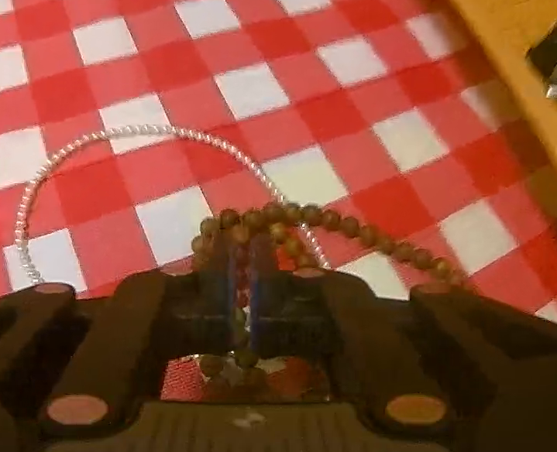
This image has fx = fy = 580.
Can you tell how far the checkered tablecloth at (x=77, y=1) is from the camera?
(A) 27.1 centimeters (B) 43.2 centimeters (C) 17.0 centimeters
(A) 27.1 centimeters
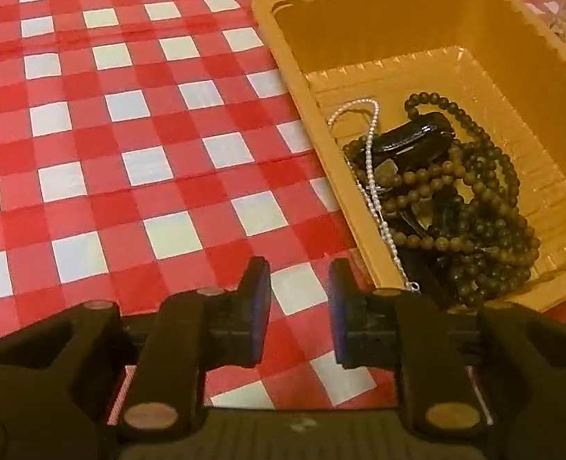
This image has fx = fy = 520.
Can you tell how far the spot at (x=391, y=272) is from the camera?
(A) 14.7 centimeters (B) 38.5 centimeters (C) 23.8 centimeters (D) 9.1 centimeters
(C) 23.8 centimeters
